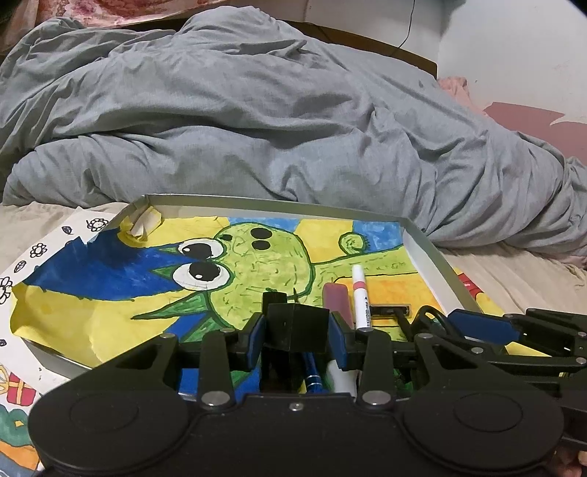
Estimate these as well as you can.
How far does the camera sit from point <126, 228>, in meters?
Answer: Around 0.257m.
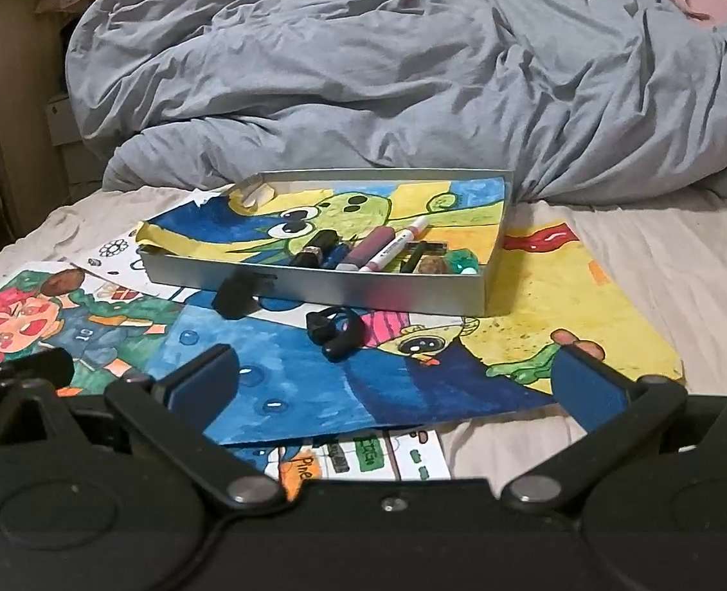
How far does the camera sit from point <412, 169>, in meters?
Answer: Around 0.574m.
